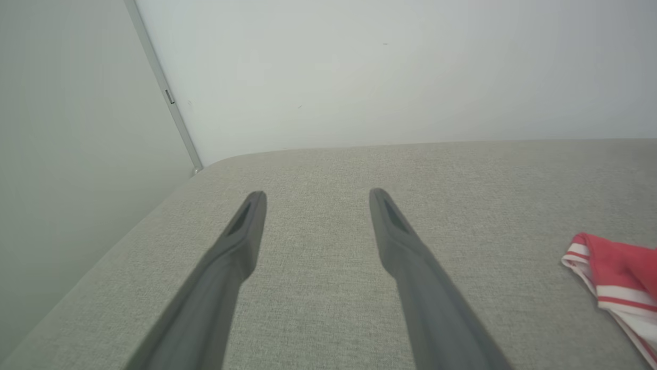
[request] Compute the depth of the spot at 169,73 in camera coordinates. I need it in mm.
[reply] 665 mm.
[request] Looking at this photo, what's the depth of the spot at 90,126 in mm?
[reply] 500 mm.
[request] Compute the depth of the spot at 69,70 in camera coordinates. I need it in mm.
[reply] 455 mm.
[request] Say which is more distant from the camera: the spot at 418,183 or the spot at 302,359.
[reply] The spot at 418,183.
[request] Let me know the depth of the spot at 588,335. I need it in mm.
[reply] 168 mm.
